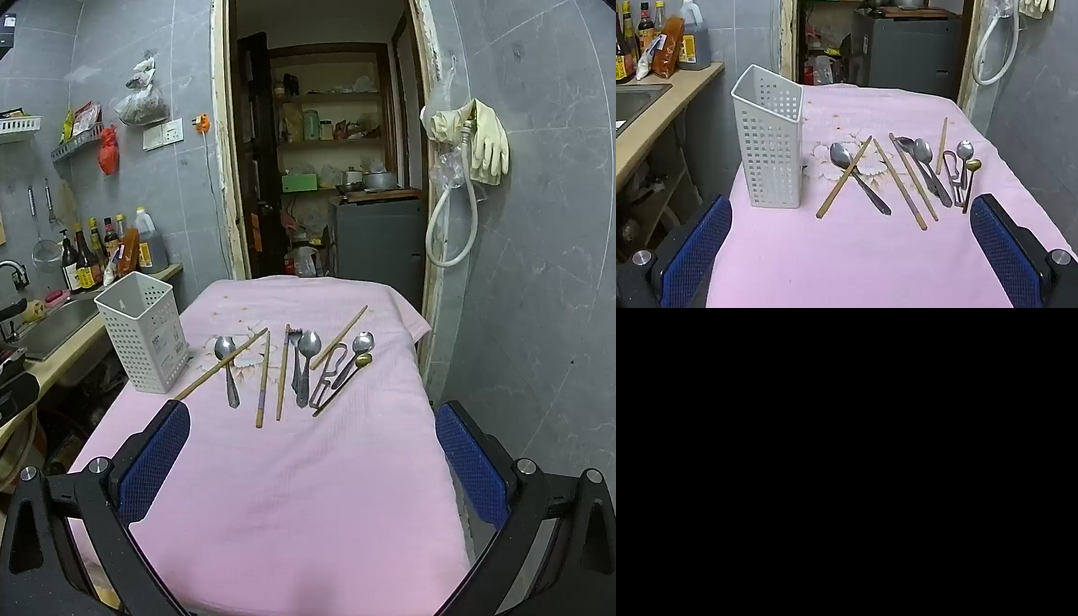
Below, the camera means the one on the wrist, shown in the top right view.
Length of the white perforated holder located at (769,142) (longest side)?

The span of the white perforated holder located at (769,142) along its longest direction is 19.5 centimetres.

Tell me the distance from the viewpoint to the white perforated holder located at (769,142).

From the viewpoint of this photo, the white perforated holder located at (769,142) is 32.9 centimetres away.

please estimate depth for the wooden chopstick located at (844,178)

From the lens, the wooden chopstick located at (844,178) is about 44.1 centimetres away.

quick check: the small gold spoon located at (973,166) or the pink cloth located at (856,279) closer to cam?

In the comparison between the small gold spoon located at (973,166) and the pink cloth located at (856,279), the closer to the camera is the pink cloth.

